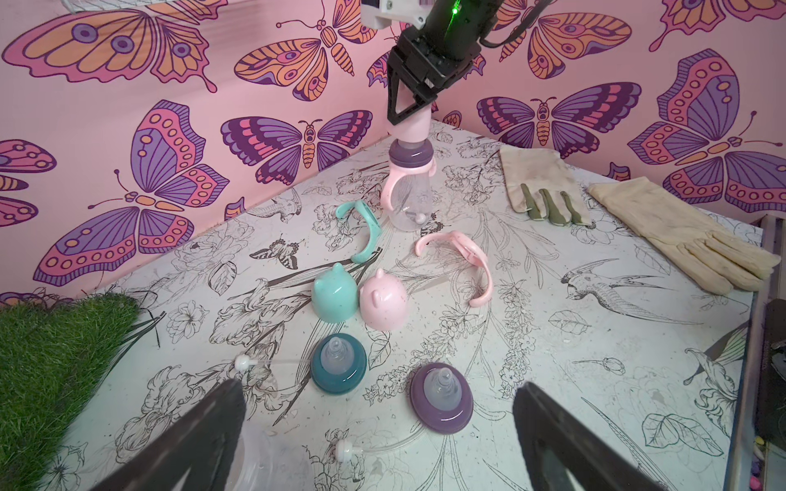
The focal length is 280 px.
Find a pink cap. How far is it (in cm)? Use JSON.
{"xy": [382, 303], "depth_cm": 35.0}
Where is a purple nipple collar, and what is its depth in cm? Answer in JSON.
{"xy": [441, 397], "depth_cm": 28.4}
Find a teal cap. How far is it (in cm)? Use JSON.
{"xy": [334, 296], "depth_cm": 36.1}
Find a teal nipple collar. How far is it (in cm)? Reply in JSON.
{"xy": [337, 361], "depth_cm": 31.6}
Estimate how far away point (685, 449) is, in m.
0.27
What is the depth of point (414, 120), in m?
0.37
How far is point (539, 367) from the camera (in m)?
0.33
